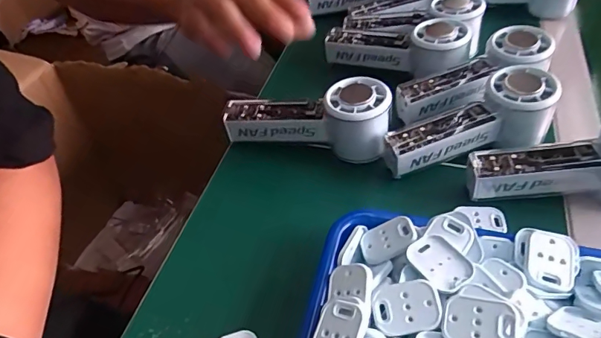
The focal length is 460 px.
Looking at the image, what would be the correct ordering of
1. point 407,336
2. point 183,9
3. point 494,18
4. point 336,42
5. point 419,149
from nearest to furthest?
point 407,336, point 419,149, point 183,9, point 336,42, point 494,18

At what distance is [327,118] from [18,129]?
0.758 feet

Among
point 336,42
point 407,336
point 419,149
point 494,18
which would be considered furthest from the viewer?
point 494,18

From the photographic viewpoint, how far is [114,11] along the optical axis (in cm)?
51.9

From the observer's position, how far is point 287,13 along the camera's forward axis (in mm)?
372

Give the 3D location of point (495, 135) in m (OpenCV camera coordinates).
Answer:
(0.171, -0.029, 0.400)

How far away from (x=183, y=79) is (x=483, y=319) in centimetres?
68.7

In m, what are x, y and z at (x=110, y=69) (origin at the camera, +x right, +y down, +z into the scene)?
(-0.350, -0.183, 0.844)

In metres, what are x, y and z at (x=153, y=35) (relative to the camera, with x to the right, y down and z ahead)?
(-0.287, -0.261, 0.897)

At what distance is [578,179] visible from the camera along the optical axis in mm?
351

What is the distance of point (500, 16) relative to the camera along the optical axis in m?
0.572

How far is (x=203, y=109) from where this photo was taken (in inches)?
31.37

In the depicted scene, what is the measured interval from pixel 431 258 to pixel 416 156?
0.116 metres

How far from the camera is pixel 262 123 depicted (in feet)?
1.386

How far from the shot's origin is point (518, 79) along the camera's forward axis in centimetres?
38.9

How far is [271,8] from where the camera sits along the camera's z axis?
1.206 ft

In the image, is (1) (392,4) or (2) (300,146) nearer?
(2) (300,146)

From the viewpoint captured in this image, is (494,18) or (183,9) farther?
(494,18)

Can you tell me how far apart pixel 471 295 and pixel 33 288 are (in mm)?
251

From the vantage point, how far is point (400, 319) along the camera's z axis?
0.272 m

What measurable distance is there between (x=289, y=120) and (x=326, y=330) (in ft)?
0.663

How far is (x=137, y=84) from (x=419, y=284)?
705mm
